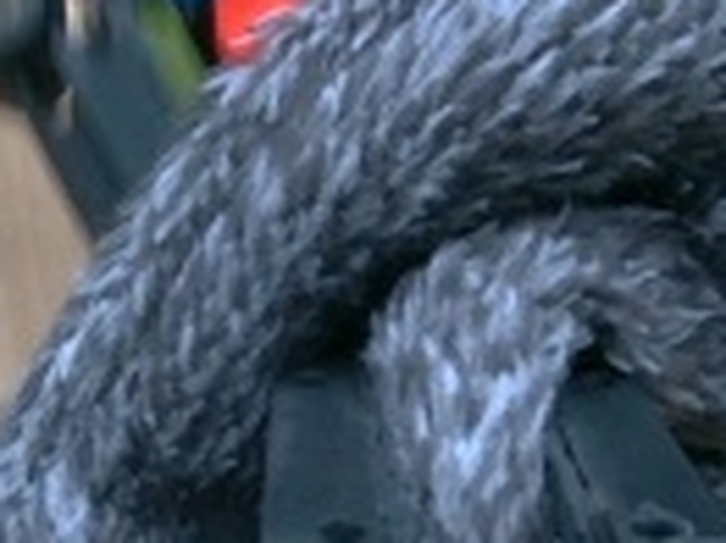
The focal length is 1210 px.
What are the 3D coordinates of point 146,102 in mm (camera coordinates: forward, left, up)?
(119, 21, 16)

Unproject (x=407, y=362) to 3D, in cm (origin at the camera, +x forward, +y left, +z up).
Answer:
(8.5, -0.3, -0.7)

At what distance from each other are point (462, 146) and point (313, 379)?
0.020 m

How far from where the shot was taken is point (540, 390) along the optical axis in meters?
0.081

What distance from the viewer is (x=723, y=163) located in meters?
0.086

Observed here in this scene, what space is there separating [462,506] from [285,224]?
0.076 ft

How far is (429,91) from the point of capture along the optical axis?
82 millimetres

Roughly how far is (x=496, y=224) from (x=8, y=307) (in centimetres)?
21.8

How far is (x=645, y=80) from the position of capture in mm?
81

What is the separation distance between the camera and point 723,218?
0.287 feet

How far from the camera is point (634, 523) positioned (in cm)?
7.0

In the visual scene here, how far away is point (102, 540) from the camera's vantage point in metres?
0.086

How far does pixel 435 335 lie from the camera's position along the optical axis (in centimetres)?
8.5

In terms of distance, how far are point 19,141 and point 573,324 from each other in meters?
0.273

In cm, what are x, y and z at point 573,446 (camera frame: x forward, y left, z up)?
(7.9, -1.4, -1.2)

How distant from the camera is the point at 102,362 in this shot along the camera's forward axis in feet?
0.282
